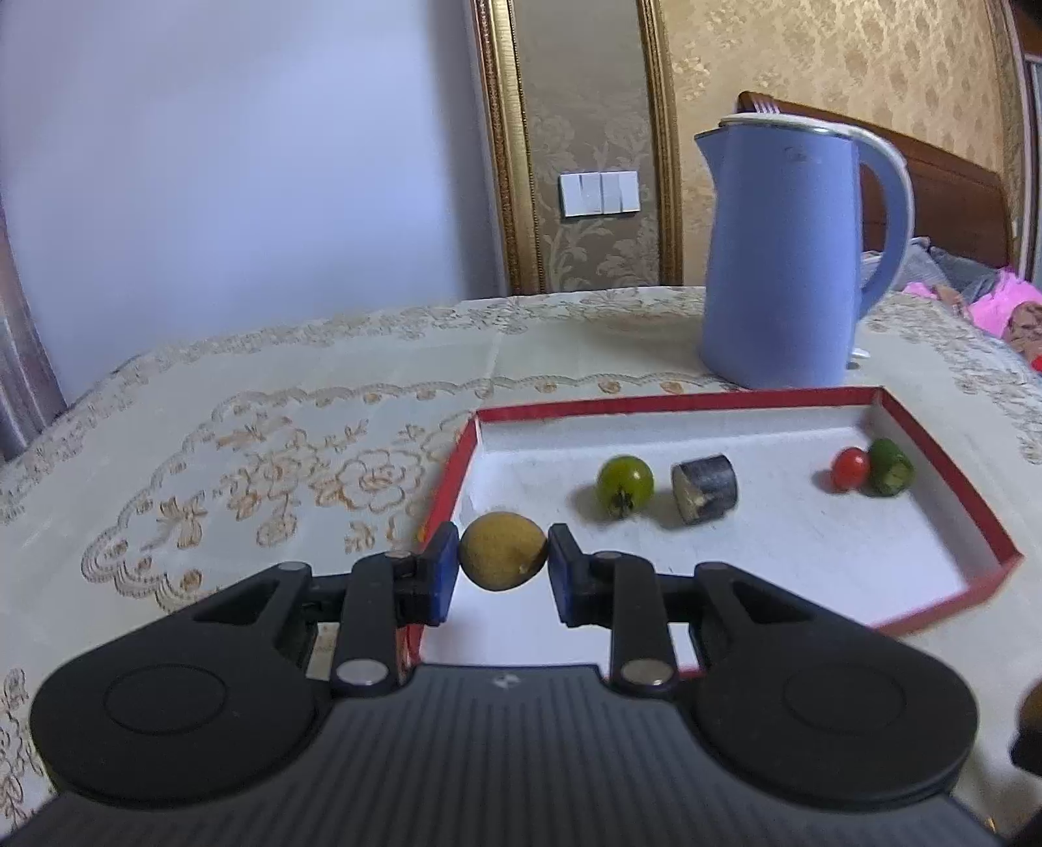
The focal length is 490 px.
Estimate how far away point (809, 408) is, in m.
0.302
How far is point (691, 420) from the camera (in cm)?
31.4
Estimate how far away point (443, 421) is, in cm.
38.3
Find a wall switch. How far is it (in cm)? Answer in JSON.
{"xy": [594, 193], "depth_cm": 91.7}
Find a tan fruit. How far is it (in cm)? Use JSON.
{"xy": [501, 551], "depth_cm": 13.3}
